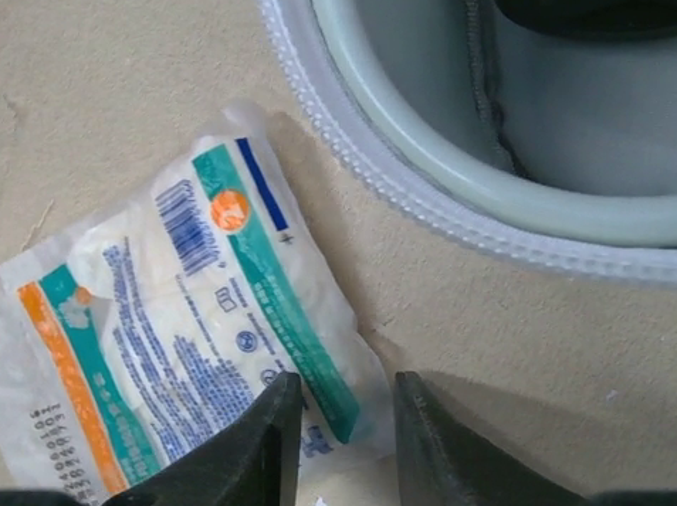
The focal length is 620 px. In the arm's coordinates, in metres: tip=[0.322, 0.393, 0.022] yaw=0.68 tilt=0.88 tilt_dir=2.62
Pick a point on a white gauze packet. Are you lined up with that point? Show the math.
White gauze packet: pixel (131, 330)
Spot straight below the gripper: (346, 383)
Gap right in the picture ≈ -0.059 m
Gap up in the picture ≈ 0.011 m
Picture right, in the arm's axes = (cos(yaw), sin(yaw)) = (cos(0.68), sin(0.68)) = (0.778, 0.629)
Picture up, in the arm's axes = (-sin(yaw), cos(yaw)) = (-0.629, 0.778)
Move = gap right × picture right + gap up × picture up = -0.059 × (0.778, 0.629) + 0.011 × (-0.629, 0.778) = (-0.053, -0.029) m
Goal = tip + move = (0.322, 0.393) + (-0.053, -0.029) = (0.269, 0.364) m
Length of the move = √((-0.053)² + (-0.029)²) = 0.060 m
Lined up (within 0.02 m)? 0.060 ≥ 0.02, so no
